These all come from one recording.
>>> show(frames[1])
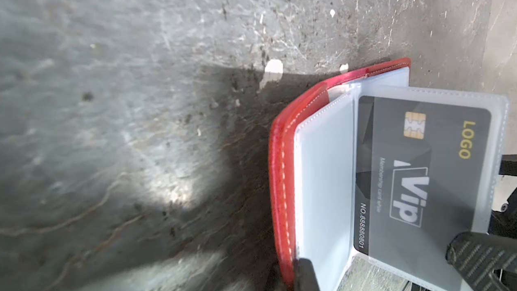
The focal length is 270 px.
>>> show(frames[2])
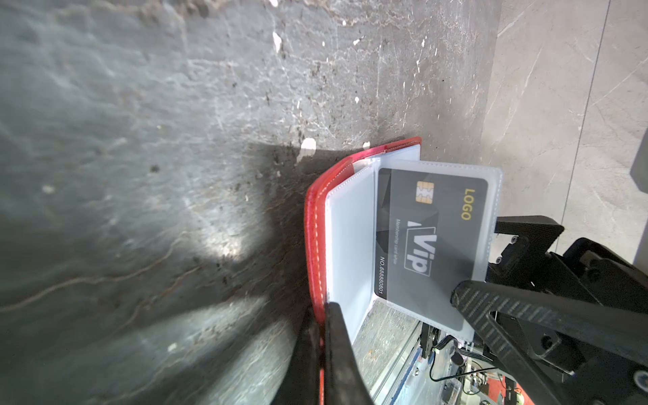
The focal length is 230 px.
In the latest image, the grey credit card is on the right.
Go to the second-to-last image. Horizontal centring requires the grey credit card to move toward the left.
